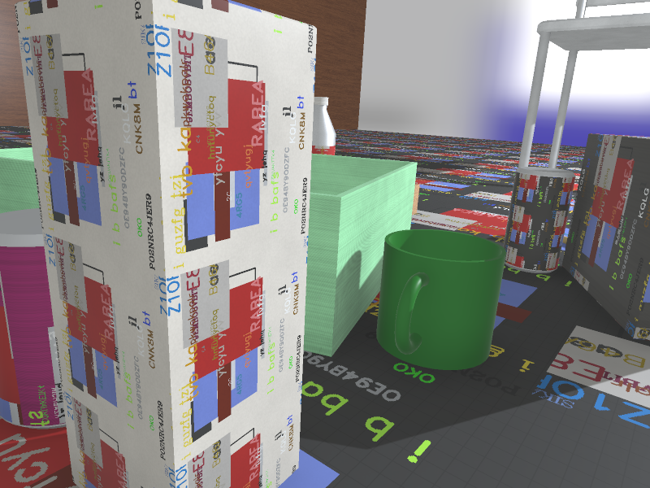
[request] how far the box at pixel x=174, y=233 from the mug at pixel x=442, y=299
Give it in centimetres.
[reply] roughly 22.2 cm
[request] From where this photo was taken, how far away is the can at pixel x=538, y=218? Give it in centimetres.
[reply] 53.6 cm, roughly.
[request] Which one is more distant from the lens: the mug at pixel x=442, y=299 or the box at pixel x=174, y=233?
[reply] Looks like the mug.
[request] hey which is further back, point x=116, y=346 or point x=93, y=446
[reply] That's point x=93, y=446.
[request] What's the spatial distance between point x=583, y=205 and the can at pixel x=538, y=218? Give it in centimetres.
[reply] Just about 5.6 cm.
